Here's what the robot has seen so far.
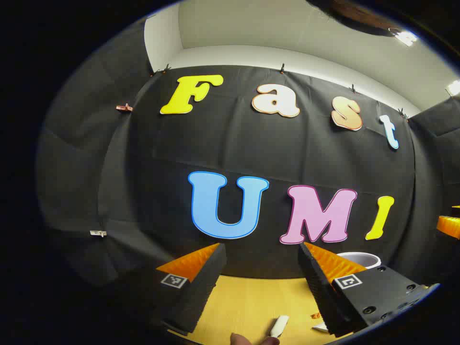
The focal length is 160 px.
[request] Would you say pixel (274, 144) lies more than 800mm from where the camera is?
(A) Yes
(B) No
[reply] B
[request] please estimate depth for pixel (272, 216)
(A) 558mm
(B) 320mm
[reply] A
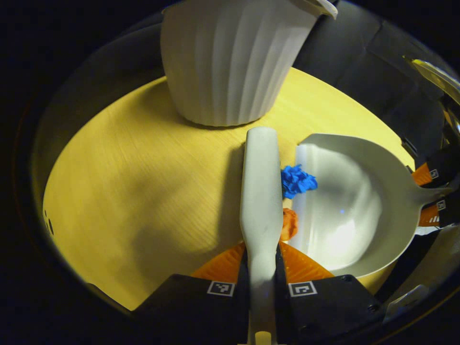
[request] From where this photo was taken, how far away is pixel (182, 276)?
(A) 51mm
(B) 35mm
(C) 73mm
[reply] C
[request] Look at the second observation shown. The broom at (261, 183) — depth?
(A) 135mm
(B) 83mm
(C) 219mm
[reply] A
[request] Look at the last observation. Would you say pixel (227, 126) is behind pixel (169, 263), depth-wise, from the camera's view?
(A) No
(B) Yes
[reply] B
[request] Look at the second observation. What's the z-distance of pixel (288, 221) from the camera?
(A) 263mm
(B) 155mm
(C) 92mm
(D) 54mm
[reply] B
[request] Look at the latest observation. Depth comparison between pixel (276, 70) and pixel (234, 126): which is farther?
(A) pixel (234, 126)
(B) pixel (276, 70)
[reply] A
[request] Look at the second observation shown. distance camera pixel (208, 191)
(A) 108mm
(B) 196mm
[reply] B
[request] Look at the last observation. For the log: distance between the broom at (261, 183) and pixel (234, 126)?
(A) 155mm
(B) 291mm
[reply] A
